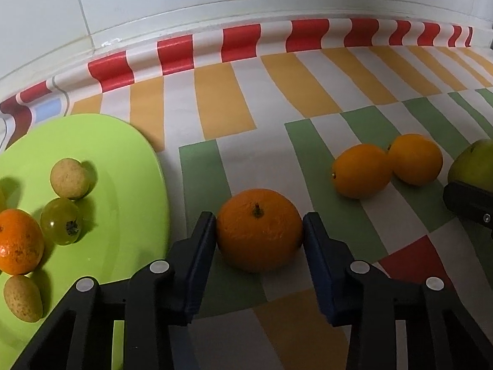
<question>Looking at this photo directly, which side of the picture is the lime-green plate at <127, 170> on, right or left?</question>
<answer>left</answer>
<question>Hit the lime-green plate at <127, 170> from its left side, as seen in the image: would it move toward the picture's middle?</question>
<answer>yes</answer>
